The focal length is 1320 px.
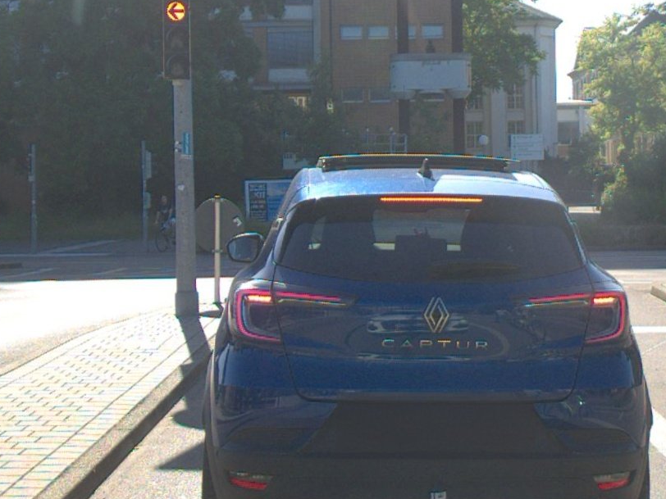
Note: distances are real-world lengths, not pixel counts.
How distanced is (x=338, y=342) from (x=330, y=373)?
0.39ft

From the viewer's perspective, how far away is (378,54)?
79114mm

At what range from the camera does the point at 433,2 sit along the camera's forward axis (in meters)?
78.9

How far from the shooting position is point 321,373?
4.91 metres

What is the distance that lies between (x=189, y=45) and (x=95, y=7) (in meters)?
4.50

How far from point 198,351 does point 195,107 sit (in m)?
42.4

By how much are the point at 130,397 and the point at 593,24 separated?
71339mm

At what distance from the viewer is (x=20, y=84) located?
165 ft

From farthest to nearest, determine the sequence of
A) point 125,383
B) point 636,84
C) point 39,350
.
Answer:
point 636,84, point 39,350, point 125,383

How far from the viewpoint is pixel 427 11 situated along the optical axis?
259ft

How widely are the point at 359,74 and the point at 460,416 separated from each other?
7495 cm

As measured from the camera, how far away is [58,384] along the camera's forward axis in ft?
30.5

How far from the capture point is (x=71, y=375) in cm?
966

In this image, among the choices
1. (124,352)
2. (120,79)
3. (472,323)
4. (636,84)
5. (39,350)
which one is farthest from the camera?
(636,84)

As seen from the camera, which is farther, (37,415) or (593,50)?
(593,50)

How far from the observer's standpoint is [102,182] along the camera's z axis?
57340mm

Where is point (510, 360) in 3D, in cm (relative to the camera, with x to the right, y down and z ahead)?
(65, 39, 487)

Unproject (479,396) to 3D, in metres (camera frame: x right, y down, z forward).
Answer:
(0.53, 0.51, 4.84)

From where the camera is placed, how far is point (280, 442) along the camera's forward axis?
4.83 metres

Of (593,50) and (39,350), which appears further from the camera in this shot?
(593,50)

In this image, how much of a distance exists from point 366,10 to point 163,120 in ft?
95.3

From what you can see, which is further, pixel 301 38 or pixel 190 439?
pixel 301 38

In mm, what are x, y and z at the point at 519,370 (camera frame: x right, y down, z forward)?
(692, 430, 4907)
